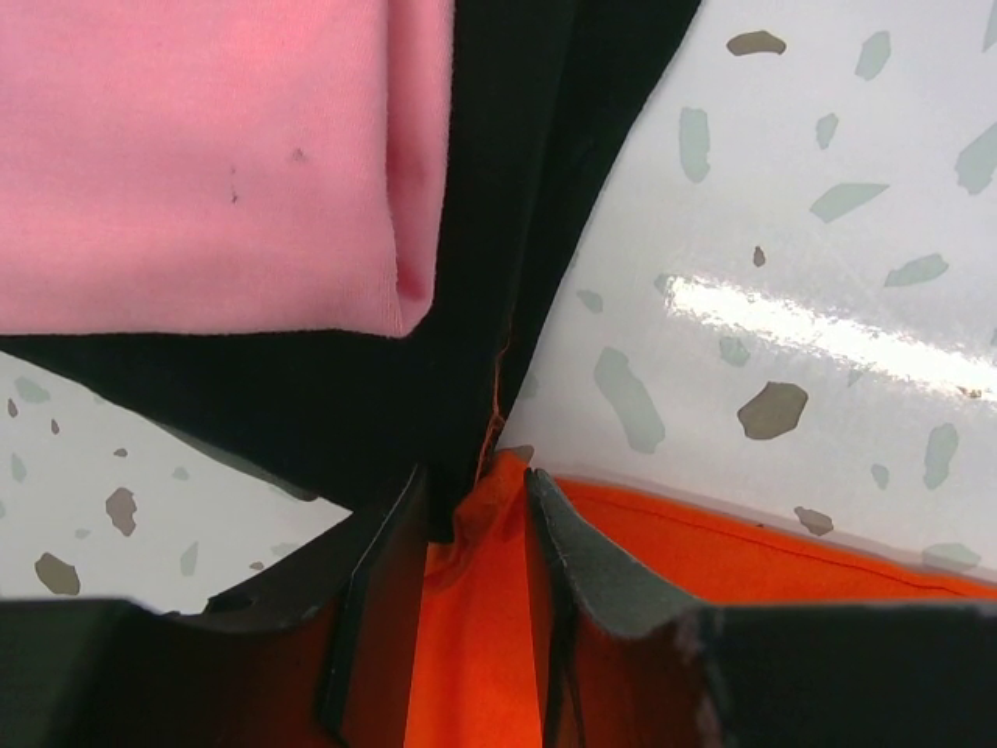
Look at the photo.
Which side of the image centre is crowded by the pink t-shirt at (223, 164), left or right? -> left
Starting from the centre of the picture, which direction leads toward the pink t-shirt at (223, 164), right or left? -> left
